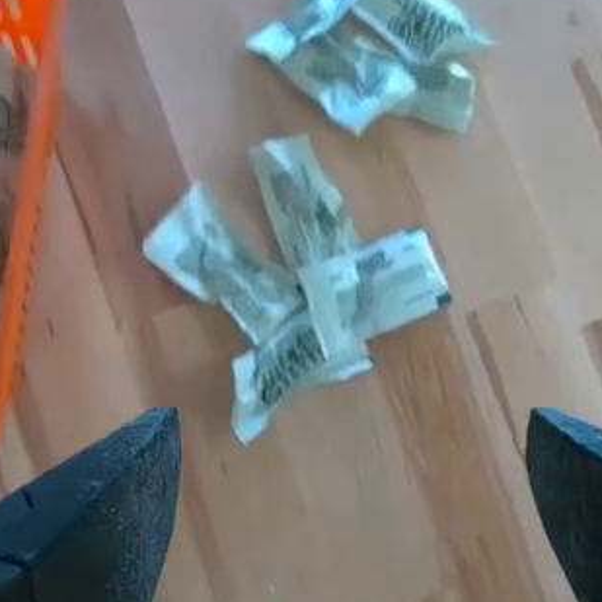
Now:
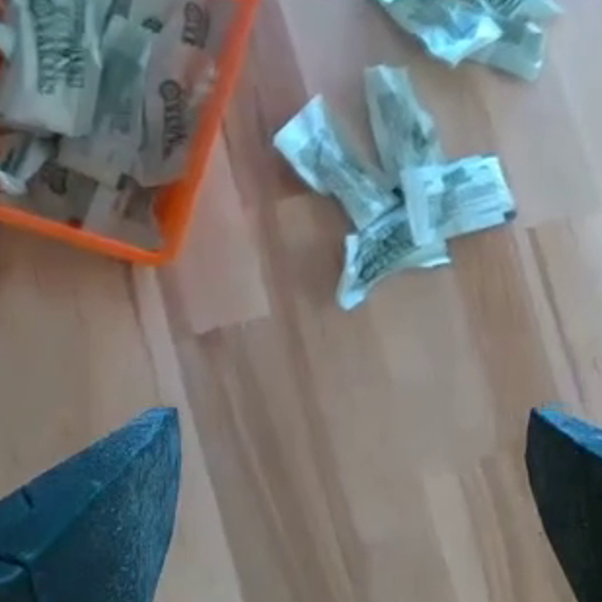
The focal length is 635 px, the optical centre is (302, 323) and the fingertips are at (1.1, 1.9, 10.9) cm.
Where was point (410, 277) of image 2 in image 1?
[323, 392]
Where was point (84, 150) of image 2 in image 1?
out of view
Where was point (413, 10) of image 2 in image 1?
[312, 64]
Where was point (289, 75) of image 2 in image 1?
[165, 163]
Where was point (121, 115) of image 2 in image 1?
out of view
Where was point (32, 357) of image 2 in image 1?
out of view
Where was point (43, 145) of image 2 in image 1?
out of view
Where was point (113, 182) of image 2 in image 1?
out of view
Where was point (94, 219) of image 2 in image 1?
out of view
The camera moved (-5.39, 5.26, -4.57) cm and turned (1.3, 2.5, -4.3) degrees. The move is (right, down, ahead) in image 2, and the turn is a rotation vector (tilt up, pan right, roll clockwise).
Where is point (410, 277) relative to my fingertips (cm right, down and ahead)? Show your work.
Same point in image 1: (323, 392)
Lens distortion: small
Without the rotation = (323, 392) rotated by (-1.3, -2.5, 4.3) degrees = (290, 407)
Parallax in y = 407 - 277 = 130 px
Pixels from centre = 407 - 323 = 84 px
Depth = (focal length * move down - pixels from centre * move ahead) / parallax = (635 * 5.26 - 84 * (-4.57)) / 130 = (3340.1 - (-383.88)) / 130 = 3723.98 / 130 = 28.6 cm
Right of the camera = (x - centre x) * depth / focal length = (410 - 302) * 28.6 / 635 = 4.9 cm
Down from the camera = (y - centre y) * depth / focal length = (277 - 323) * 28.6 / 635 = -2.1 cm
From the fingertips = (right, down, depth) - fingertips = (4.9, -2.1, 28.6) - (1.1, 1.9, 10.9) = (3.8, -4.0, 17.7) cm
Is that point where the fingertips would close? no
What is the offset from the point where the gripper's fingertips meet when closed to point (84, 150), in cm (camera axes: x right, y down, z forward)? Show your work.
Same point in image 1: out of view, so can't triangulate
Depth by eye ~ 24.2 cm
Right of the camera = (x - centre x) * depth / focal length = (84 - 302) * 24.2 / 635 = -8.3 cm
Down from the camera = (y - centre y) * depth / focal length = (150 - 323) * 24.2 / 635 = -6.6 cm
From the fingertips = (right, down, depth) - fingertips = (-8.3, -6.6, 24.2) - (1.1, 1.9, 10.9) = (-9.4, -8.5, 13.3) cm
Is that point where the fingertips would close? no
